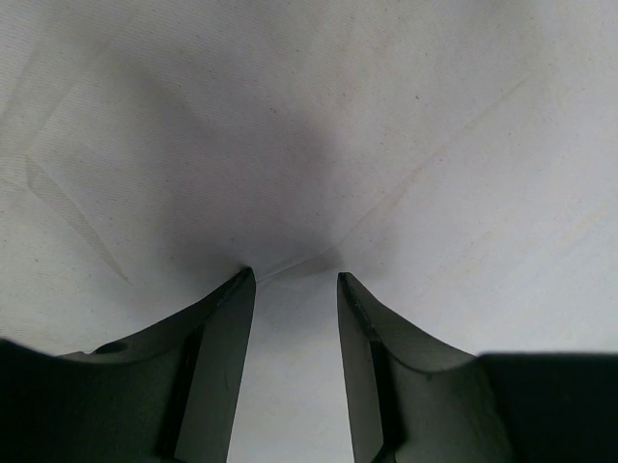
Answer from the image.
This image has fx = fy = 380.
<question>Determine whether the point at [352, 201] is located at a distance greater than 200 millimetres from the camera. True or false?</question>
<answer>false</answer>
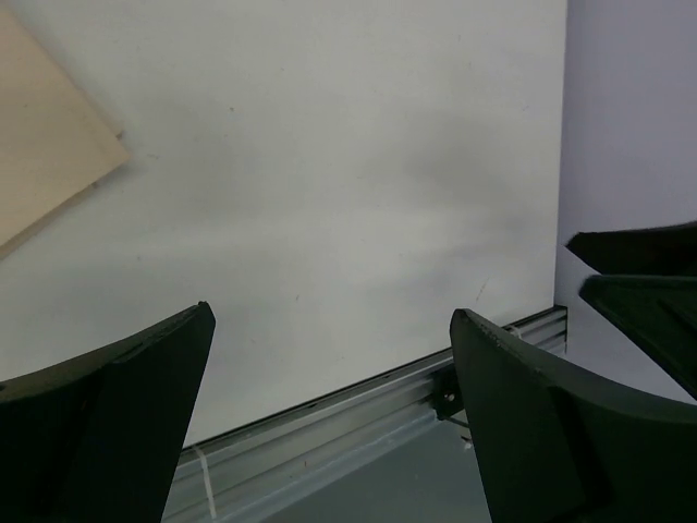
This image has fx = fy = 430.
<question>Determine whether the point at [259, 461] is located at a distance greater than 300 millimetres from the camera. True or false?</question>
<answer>true</answer>
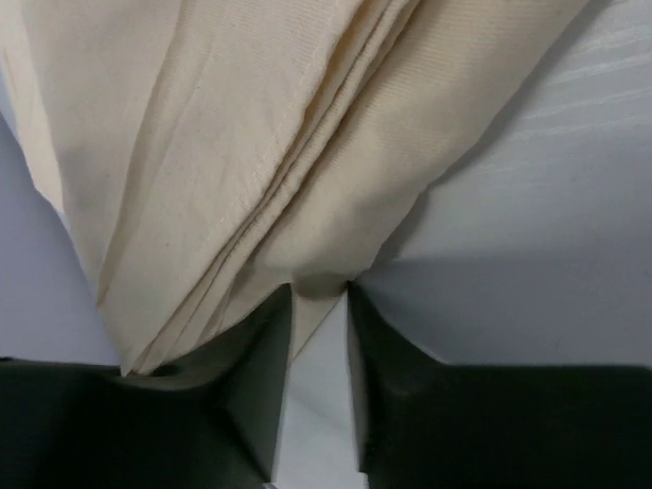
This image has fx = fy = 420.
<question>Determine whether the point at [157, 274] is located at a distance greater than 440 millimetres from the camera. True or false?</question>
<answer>false</answer>
